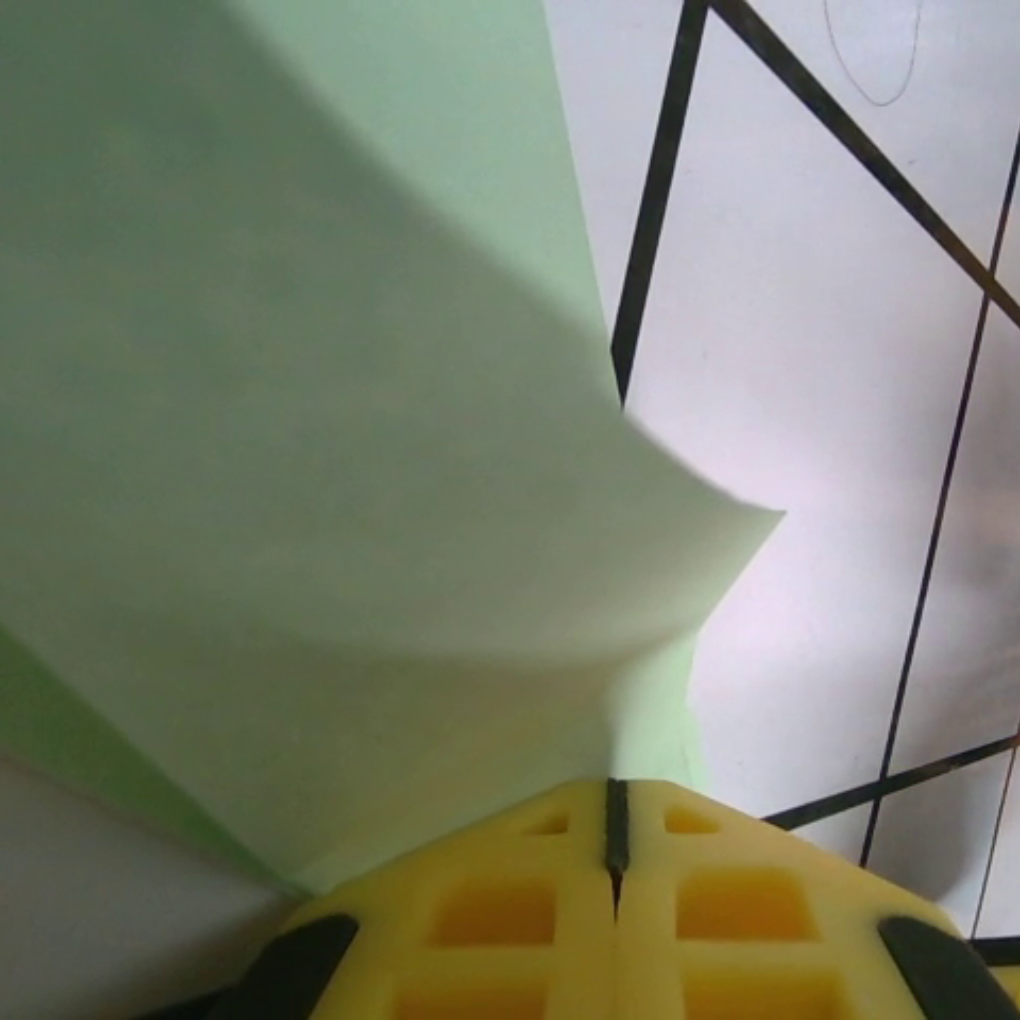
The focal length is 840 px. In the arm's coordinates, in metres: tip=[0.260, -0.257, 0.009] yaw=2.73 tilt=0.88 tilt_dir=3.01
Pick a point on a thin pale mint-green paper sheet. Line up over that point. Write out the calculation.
Thin pale mint-green paper sheet: at (294, 472)
Spot straight below the gripper: (589, 807)
Error right in the image ≈ -0.031 m
Error up in the image ≈ 0.044 m
Image right, in the arm's axes = (cos(yaw), sin(yaw)) = (cos(2.73), sin(2.73)) = (-0.916, 0.400)
Image up, in the arm's axes = (-sin(yaw), cos(yaw)) = (-0.400, -0.916)
Move = error right · image right + error up · image up = -0.031 · (-0.916, 0.400) + 0.044 · (-0.400, -0.916) = (0.011, -0.053) m
New position = tip + move = (0.260, -0.257) + (0.011, -0.053) = (0.271, -0.310) m
Distance to move = √(0.011² + (-0.053)²) = 0.054 m
Lined up already (within 0.02 m)? 0.054 ≥ 0.02, so no
